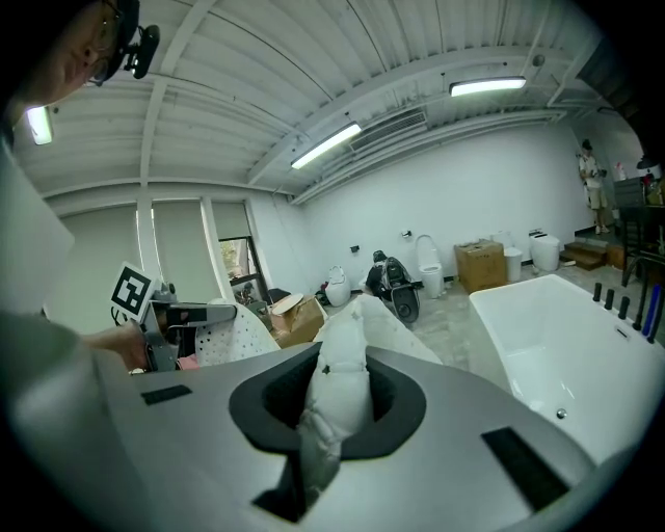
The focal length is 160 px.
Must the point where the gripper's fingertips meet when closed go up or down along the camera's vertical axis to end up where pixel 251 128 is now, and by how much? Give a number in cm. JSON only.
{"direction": "up", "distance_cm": 184.6}

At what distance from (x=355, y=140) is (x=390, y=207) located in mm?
1410

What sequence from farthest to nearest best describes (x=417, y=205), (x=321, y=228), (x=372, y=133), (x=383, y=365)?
(x=321, y=228) > (x=417, y=205) > (x=372, y=133) > (x=383, y=365)

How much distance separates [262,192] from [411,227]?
3234 mm

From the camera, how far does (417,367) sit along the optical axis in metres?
0.061

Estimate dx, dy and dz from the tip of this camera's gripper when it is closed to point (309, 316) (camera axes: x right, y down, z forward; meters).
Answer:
(-0.219, 0.569, 1.639)

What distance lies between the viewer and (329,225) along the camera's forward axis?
3.755 meters

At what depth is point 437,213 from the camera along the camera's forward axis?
8.228ft

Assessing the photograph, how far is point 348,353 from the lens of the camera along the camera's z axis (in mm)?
80

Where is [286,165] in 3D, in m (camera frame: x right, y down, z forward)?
(-0.812, -1.847, 2.686)

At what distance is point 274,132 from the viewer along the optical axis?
1833 millimetres

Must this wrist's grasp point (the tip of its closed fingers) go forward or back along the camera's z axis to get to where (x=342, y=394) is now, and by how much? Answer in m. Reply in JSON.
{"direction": "back", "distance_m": 0.042}

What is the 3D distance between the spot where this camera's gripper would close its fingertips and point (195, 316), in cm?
19.7

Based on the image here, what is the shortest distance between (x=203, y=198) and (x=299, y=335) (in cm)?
267.8

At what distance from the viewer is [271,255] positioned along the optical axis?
10.260 ft

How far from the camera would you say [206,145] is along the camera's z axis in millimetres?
1523

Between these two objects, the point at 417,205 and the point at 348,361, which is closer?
the point at 348,361

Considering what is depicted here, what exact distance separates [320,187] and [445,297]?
10.617 ft

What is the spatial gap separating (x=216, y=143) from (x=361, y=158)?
8.015ft

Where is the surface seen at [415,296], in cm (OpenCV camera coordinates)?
(105.1, 42.0, 175.7)

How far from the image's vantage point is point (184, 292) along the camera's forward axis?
1835mm

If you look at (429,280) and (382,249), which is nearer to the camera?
(429,280)

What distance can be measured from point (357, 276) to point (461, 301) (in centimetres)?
218.7

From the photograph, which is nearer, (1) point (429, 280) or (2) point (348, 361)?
(2) point (348, 361)

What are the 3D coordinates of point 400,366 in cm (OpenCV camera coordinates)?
(3.5, 5.1, 6.4)

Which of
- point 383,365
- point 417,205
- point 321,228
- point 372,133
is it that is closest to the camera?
point 383,365

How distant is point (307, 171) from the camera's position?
3138 millimetres
